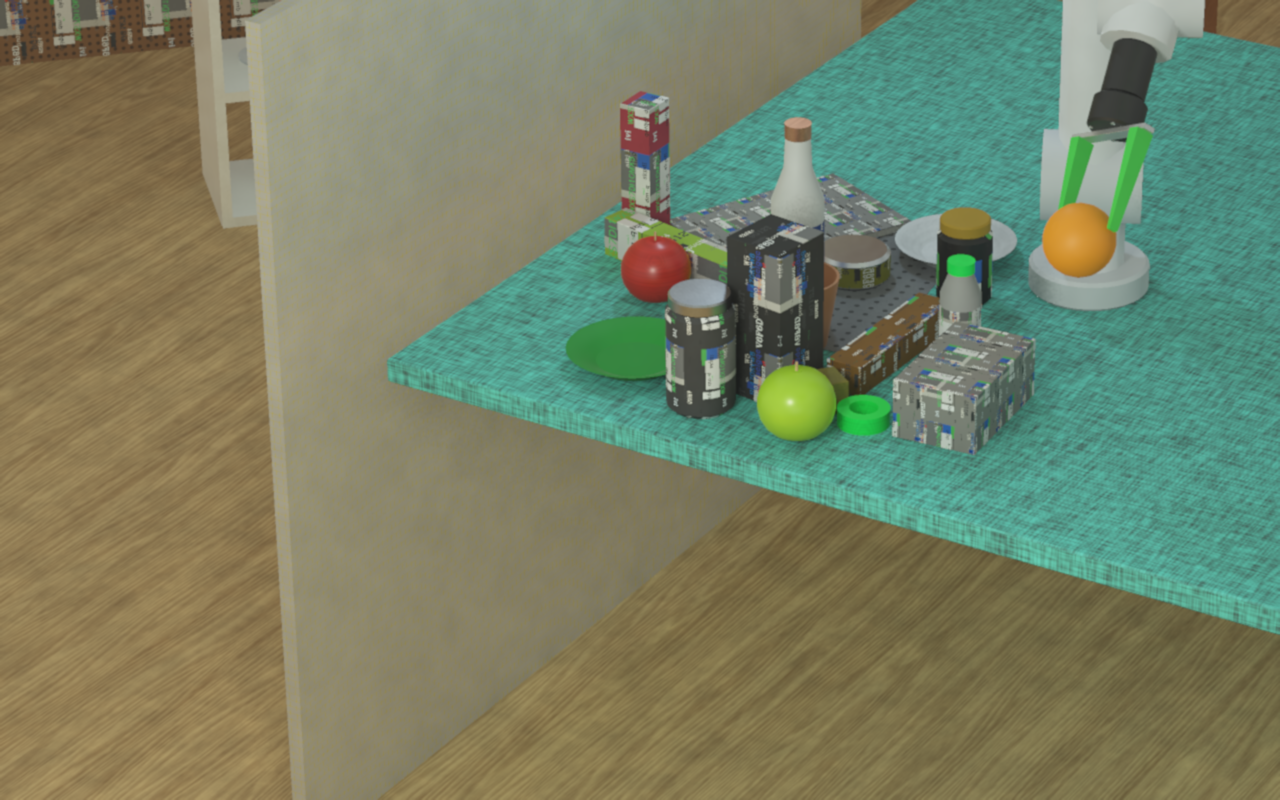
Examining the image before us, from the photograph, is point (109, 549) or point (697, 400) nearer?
point (697, 400)

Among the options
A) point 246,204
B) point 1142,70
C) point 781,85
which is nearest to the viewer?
point 1142,70

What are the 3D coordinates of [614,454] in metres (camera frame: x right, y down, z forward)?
(-0.033, 0.071, 5.545)

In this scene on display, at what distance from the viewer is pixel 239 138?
701.6cm

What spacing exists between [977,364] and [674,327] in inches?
12.83

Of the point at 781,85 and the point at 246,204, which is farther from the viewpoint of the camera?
the point at 246,204

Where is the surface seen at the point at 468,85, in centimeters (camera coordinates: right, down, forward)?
(-20.2, -37.0, 503.0)

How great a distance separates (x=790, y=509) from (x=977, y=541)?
58.20 inches

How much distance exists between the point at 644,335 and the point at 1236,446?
2.235ft

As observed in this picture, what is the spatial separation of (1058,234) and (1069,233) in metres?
0.013

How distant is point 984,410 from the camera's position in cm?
452.7

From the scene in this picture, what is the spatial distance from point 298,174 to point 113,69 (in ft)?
8.469

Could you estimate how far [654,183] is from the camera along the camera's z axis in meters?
4.957

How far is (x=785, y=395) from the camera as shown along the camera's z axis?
4518 mm

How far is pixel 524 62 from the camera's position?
512.5cm

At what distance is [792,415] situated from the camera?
4.518m

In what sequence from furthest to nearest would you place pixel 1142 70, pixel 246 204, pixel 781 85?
pixel 246 204 → pixel 781 85 → pixel 1142 70

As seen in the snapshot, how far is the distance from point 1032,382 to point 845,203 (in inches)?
20.31

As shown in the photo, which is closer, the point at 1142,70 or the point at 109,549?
the point at 1142,70

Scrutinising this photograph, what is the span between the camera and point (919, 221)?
5002 millimetres

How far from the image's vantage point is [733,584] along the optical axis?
5.695m

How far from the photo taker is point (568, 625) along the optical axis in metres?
5.549

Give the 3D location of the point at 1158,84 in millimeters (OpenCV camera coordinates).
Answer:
(655, -398, 5399)
